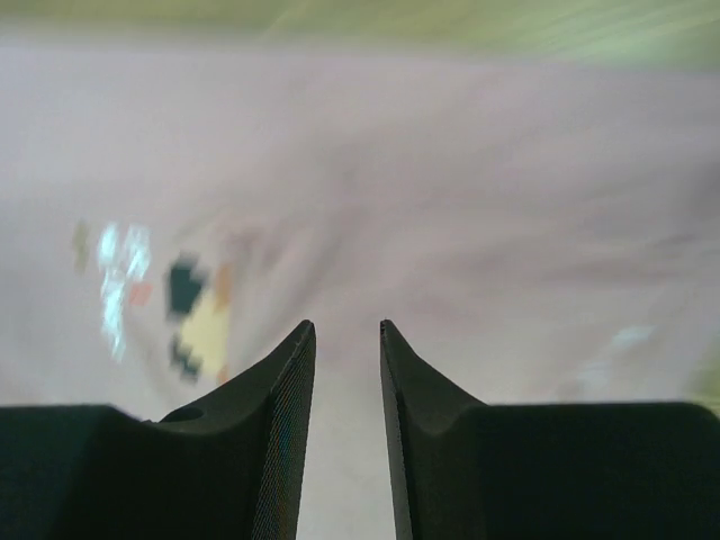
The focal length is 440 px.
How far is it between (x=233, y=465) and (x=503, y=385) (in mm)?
200

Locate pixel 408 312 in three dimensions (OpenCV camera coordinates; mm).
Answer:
(24, 21, 232)

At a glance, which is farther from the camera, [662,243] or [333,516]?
[333,516]

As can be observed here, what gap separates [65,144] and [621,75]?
28.6cm

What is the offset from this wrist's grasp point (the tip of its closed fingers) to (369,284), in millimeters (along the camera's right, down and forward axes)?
(9, -14, 83)

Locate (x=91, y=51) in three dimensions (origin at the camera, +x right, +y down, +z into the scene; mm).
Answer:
(-144, -117, 231)

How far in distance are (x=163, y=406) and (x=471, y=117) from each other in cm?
26.6

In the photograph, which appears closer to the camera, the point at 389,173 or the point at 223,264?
the point at 389,173

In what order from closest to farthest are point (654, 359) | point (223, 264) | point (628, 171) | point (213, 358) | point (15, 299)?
point (628, 171), point (654, 359), point (223, 264), point (213, 358), point (15, 299)

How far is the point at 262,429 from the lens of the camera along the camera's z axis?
0.073m

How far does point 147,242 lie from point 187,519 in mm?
239

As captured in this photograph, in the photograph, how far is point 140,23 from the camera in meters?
0.221

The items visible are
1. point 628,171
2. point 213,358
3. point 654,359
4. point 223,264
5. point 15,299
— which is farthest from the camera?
point 15,299

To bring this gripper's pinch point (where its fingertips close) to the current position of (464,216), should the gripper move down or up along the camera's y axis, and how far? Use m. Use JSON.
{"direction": "up", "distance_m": 0.046}

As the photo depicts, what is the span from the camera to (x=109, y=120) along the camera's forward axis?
240 mm

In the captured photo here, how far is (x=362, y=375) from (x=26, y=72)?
0.832 ft

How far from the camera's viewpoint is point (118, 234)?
26.3cm

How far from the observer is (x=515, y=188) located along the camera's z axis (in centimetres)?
20.0

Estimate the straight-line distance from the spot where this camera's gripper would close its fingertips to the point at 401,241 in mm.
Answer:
83

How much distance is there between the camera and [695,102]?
17.3cm

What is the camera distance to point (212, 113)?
0.224m

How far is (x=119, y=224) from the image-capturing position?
260mm

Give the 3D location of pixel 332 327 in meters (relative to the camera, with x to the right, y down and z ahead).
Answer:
(-0.017, 0.031, 0.247)

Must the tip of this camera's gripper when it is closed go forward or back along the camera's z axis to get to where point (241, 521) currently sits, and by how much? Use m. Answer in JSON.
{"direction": "back", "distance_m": 0.082}

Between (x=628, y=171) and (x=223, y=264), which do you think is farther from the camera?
(x=223, y=264)

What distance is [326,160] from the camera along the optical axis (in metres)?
0.217

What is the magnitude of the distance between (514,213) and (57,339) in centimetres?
31.1
